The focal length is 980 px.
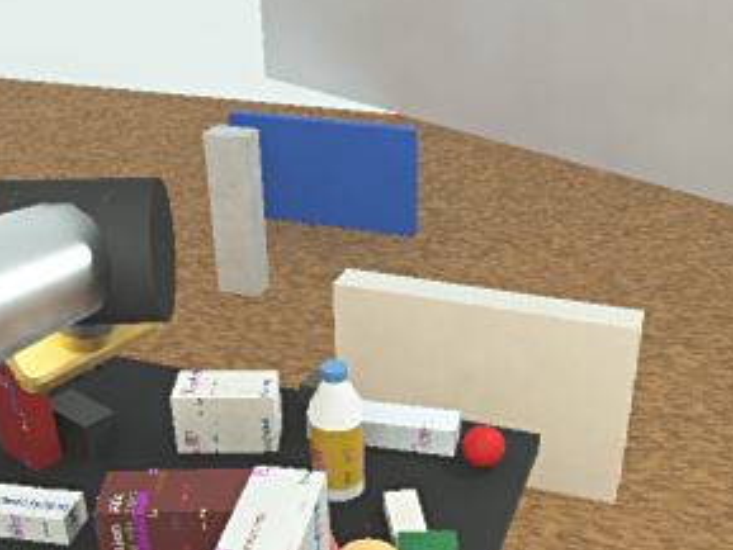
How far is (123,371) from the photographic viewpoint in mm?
1391

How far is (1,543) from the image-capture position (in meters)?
1.049

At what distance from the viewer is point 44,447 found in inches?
46.04

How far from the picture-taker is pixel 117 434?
121.2 centimetres

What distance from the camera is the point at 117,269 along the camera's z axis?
1.728 ft

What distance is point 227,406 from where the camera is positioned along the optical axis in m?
1.174

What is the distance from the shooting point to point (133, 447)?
3.987ft

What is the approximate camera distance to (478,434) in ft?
3.758

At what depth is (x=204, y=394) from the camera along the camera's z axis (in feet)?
3.855
